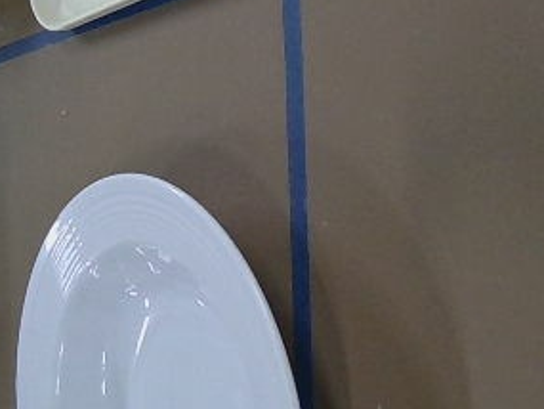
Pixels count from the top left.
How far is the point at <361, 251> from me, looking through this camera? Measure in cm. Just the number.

32.1

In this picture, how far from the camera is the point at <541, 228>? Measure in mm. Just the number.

266

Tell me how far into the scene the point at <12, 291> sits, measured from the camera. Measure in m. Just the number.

0.553

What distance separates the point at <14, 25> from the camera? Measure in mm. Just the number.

541

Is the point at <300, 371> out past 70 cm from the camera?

No

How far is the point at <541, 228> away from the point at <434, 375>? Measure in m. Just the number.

0.065

